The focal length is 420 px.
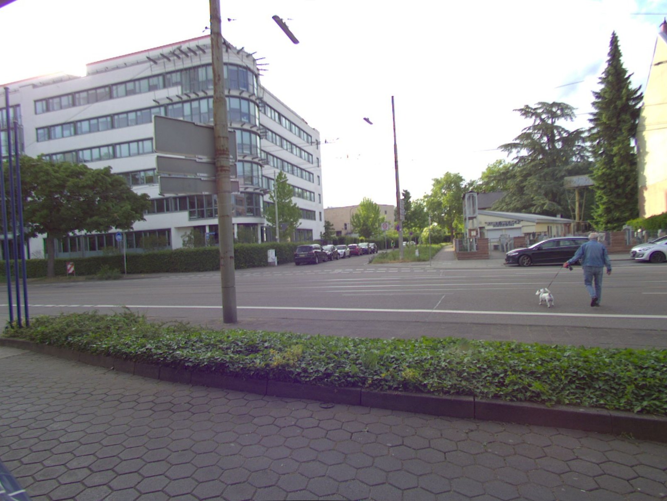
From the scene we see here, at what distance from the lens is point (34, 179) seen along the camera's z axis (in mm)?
28422

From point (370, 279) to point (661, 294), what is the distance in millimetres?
11106

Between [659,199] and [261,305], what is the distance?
36.1m

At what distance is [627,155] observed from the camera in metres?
39.3

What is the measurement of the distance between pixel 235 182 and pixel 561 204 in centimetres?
7525

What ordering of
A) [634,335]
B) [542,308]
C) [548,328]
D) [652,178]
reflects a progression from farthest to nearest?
[652,178] > [542,308] > [548,328] > [634,335]

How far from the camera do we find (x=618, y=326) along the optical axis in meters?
8.12

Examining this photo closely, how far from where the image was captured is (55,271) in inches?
1415

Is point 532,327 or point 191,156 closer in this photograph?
point 532,327

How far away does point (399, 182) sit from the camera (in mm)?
30878

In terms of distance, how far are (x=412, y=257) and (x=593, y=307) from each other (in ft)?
74.2

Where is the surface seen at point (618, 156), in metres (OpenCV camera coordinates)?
(25.81, -8.28, 39.08)

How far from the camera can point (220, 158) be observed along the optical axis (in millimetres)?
9111

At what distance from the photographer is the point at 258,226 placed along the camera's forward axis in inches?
1692

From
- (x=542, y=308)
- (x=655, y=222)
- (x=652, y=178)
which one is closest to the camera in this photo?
(x=542, y=308)

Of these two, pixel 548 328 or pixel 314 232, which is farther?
pixel 314 232

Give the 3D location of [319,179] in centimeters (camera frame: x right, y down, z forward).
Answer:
(-258, -1230, 7395)

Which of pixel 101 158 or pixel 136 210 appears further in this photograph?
pixel 101 158

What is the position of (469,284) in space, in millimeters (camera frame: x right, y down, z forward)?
(4869, 1193, 15255)

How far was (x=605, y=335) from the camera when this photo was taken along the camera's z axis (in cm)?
692

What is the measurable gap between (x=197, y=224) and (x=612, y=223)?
39797mm

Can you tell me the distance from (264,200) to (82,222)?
76.7 feet

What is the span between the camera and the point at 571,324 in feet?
27.3
